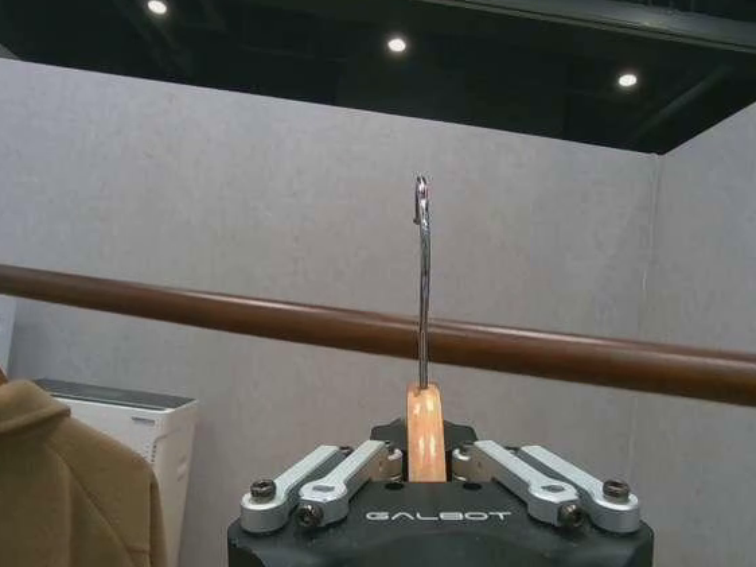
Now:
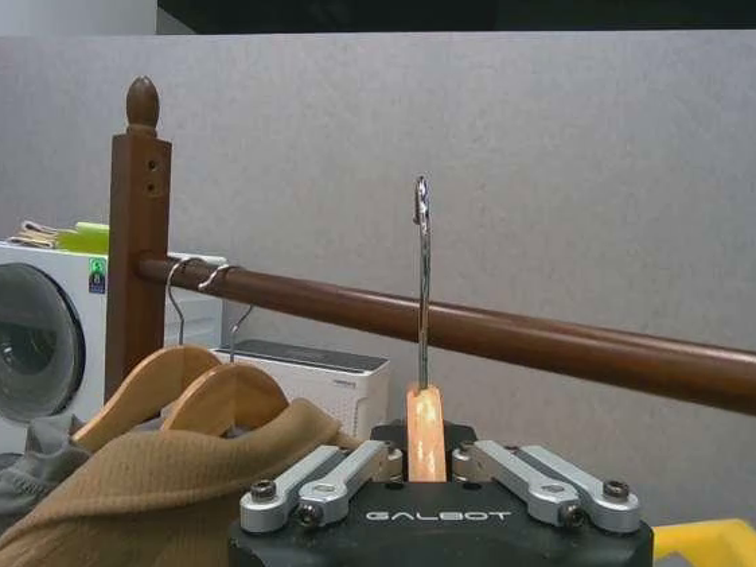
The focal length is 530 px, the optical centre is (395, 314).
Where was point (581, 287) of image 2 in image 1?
hidden
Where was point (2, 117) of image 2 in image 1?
out of view
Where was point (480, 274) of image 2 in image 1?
hidden
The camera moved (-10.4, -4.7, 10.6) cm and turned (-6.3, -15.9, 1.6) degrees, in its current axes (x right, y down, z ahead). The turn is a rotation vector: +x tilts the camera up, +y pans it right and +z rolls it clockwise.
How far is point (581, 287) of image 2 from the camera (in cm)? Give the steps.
Match in image 1: hidden, so can't triangulate
Depth: about 137.8 cm
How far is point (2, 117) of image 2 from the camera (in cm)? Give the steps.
Match in image 1: out of view, so can't triangulate
Depth: about 178.1 cm
